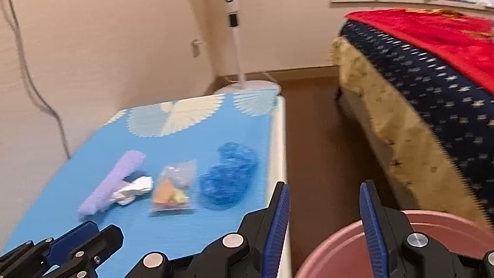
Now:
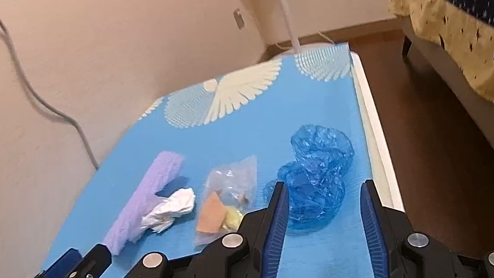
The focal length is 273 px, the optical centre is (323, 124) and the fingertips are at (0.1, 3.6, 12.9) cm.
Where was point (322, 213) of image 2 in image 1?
[232, 195]
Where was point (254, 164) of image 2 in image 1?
[195, 164]
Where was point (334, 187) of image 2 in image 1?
[242, 180]
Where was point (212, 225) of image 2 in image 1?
[163, 198]
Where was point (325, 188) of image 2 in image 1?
[236, 180]
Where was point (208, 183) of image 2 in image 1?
[163, 172]
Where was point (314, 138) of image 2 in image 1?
[233, 150]
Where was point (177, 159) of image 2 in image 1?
[141, 156]
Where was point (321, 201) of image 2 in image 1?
[233, 187]
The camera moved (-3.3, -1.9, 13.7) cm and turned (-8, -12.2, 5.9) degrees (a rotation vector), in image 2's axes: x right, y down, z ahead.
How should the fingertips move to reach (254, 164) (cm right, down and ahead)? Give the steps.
Match in image 1: (195, 164)
Lens distortion: too large to triangulate
Depth ≈ 25.9 cm
Right of the camera ≈ -6.7 cm
Down from the camera ≈ 3.8 cm
Offset = (right, down, depth) − fingertips = (-6.7, 3.8, 25.9) − (0.1, 3.6, 12.9) = (-6.8, 0.2, 13.0) cm
Would the fingertips close on that exact spot? no
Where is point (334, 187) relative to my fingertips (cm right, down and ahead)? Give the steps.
Match in image 1: (242, 180)
Lens distortion: too large to triangulate
Depth ≈ 20.3 cm
Right of the camera = (x − centre x) × depth / focal length = (334 − 323) × 20.3 / 273 = 0.8 cm
Down from the camera = (y − centre y) × depth / focal length = (187 − 124) × 20.3 / 273 = 4.7 cm
Offset = (right, down, depth) − fingertips = (0.8, 4.7, 20.3) − (0.1, 3.6, 12.9) = (0.7, 1.1, 7.4) cm
Would the fingertips close on that exact spot? no
